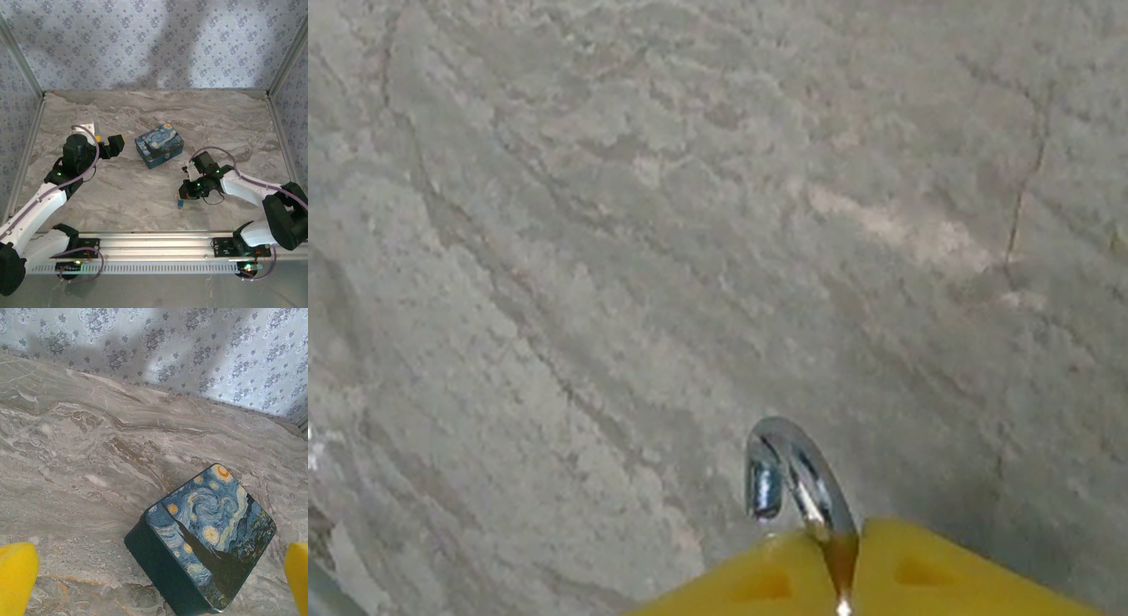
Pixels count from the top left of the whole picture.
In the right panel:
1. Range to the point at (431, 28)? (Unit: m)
around 0.153 metres
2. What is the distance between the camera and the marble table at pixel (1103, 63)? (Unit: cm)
around 8.8 centimetres
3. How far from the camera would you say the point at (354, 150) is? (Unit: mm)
around 179 millimetres
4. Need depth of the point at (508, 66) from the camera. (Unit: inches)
around 5.7 inches
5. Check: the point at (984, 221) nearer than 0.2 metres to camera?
yes
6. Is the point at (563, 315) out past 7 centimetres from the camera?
yes
